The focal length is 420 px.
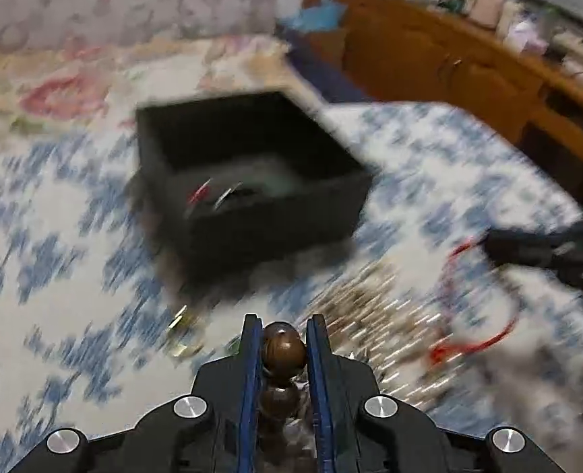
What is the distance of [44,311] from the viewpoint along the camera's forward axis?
0.677ft

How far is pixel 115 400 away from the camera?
18.0 centimetres

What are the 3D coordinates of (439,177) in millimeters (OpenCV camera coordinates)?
(142, -56, 379)

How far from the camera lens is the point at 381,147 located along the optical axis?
400 mm

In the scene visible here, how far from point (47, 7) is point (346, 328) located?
2.061 metres

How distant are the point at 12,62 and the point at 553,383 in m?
1.496

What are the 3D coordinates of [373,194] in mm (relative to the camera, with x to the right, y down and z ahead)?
(68, -34, 339)

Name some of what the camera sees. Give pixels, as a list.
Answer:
- wooden bead bracelet (283, 376)

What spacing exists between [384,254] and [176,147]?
0.176 m

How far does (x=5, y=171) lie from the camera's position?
0.284 m

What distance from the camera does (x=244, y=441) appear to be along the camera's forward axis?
7.2cm

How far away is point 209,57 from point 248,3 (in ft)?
3.249

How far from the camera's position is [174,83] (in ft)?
3.552

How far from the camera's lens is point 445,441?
69mm

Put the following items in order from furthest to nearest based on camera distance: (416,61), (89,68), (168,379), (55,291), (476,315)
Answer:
(416,61) > (89,68) > (476,315) > (55,291) > (168,379)

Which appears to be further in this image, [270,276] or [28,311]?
[270,276]

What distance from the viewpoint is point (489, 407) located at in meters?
0.209
